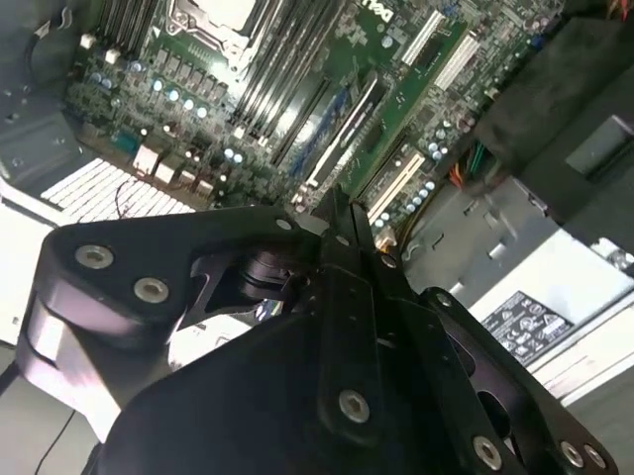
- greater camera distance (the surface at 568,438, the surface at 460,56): surface at 460,56
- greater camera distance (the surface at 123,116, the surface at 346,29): surface at 123,116
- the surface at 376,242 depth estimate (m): 0.375
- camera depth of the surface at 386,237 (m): 0.370
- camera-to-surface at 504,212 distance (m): 0.266
